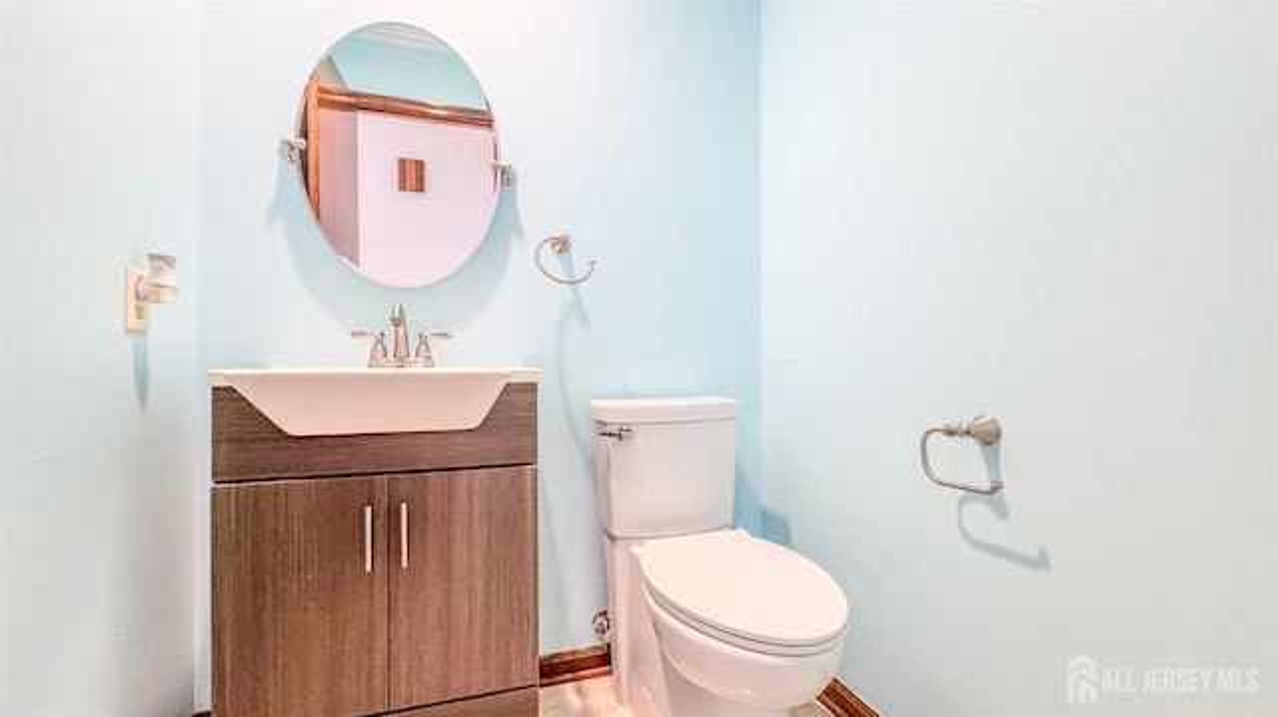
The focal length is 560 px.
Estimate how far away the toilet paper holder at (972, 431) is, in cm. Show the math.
Opposite edges: (919, 439), (1001, 439)
Real span ≈ 15.1 cm
Span in pixels = 1001 - 919 = 82 px
Distance = focal length * real span / span in pixels = 560 * 15.1 / 82 = 103.1 cm
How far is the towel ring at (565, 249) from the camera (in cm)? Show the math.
Opposite edges: (540, 240), (586, 282)
Real span ≈ 16.6 cm
Span in pixels = sqrt((586 - 540)^2 + (282 - 240)^2) = 62 px
Distance = focal length * real span / span in pixels = 560 * 16.6 / 62 = 149.9 cm
